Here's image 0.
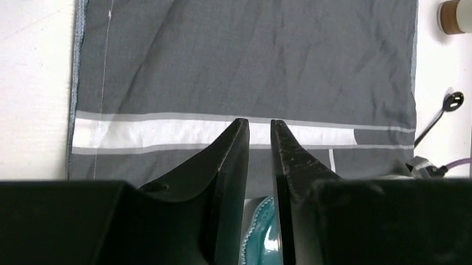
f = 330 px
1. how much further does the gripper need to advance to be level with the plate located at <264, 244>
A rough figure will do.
0.02 m.
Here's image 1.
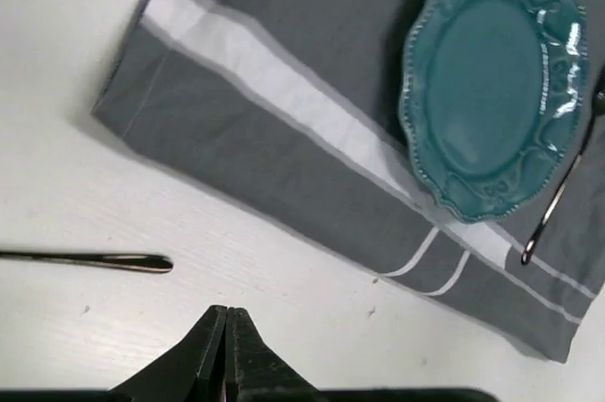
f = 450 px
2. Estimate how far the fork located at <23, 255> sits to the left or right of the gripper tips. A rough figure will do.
0.11 m to the left.
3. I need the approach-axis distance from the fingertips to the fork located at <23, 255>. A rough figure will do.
0.08 m.
